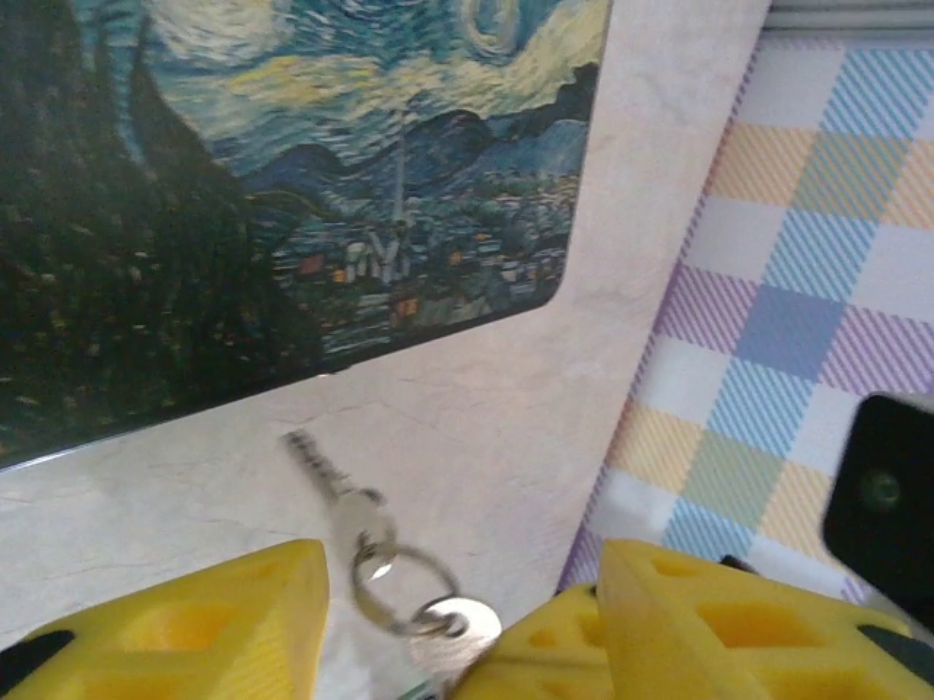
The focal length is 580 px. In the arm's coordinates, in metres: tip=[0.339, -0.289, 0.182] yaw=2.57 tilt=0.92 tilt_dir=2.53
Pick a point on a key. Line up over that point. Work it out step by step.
Key: pixel (361, 524)
Spot straight below the gripper: (206, 414)
Gap right in the picture ≈ 0.111 m
Gap up in the picture ≈ -0.170 m
Picture right, in the arm's axes = (cos(yaw), sin(yaw)) = (cos(2.57), sin(2.57)) = (-0.841, 0.541)
Picture up, in the arm's axes = (-sin(yaw), cos(yaw)) = (-0.541, -0.841)
Move = gap right · picture right + gap up · picture up = 0.111 · (-0.841, 0.541) + (-0.170) · (-0.541, -0.841) = (-0.001, 0.203) m
Target = tip + move = (0.339, -0.289) + (-0.001, 0.203) = (0.338, -0.086) m
Length of the move = √((-0.001)² + 0.203²) = 0.203 m
Lined up already (within 0.02 m)? 0.203 ≥ 0.02, so no
